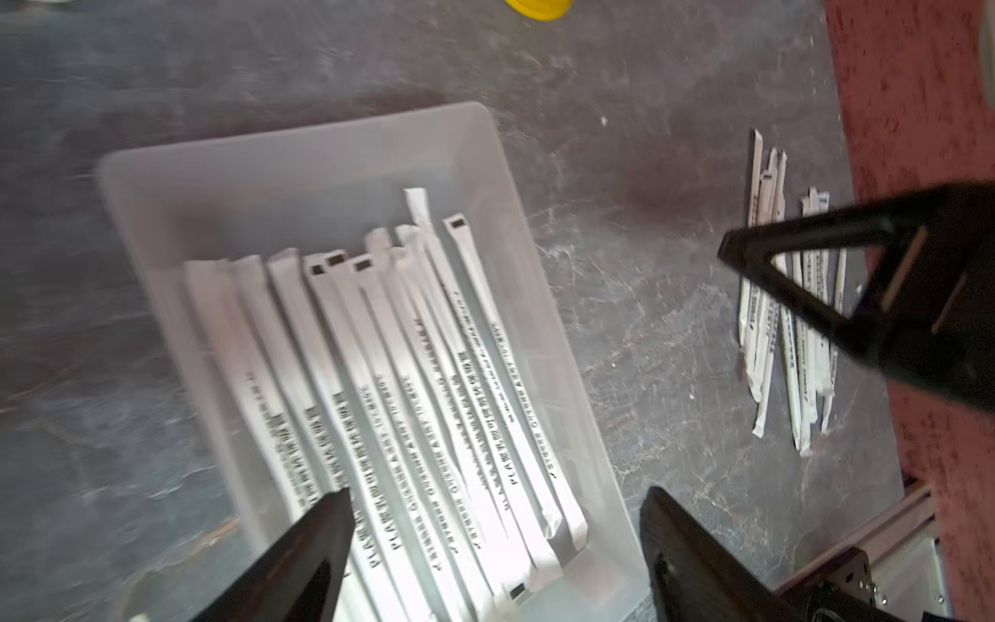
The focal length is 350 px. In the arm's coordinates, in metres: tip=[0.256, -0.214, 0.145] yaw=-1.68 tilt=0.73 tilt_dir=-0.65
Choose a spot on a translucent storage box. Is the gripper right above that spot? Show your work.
Translucent storage box: pixel (236, 197)
Going straight down, the gripper lands at: (406, 427)
Offset right in the picture ≈ -0.095 m
Offset up in the picture ≈ 0.121 m
Picture right, in the arm's axes = (cos(yaw), sin(yaw)) = (cos(-1.68), sin(-1.68)) = (-0.109, -0.994)
Picture up, in the arm's axes = (-sin(yaw), cos(yaw)) = (0.994, -0.109)
Move = offset right × picture right + offset up × picture up = -0.095 × (-0.109, -0.994) + 0.121 × (0.994, -0.109) = (0.131, 0.081) m
Target = tip + move = (0.256, -0.214) + (0.131, 0.081) = (0.387, -0.133) m
Distance to move = √(0.131² + 0.081²) = 0.154 m
Lined up (within 0.02 m)? 0.154 ≥ 0.02, so no
